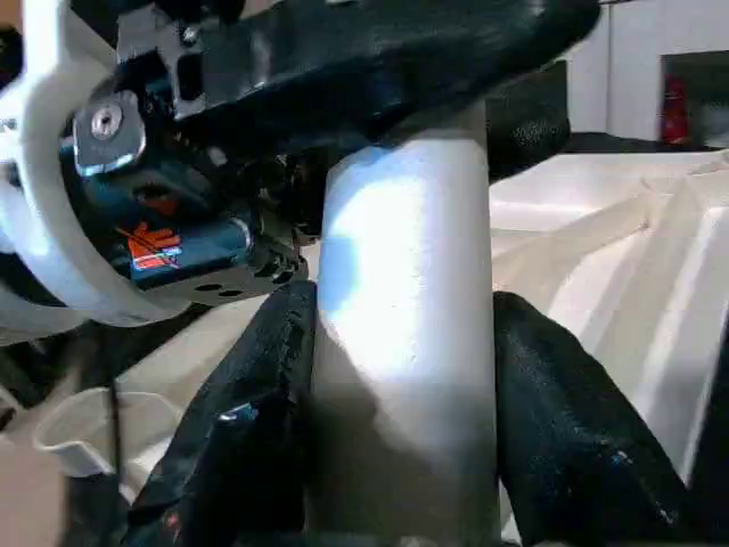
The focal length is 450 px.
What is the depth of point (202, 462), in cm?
6.3
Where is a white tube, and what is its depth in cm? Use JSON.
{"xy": [406, 403], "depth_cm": 8.6}
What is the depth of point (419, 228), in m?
0.095
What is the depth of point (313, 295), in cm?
10.2
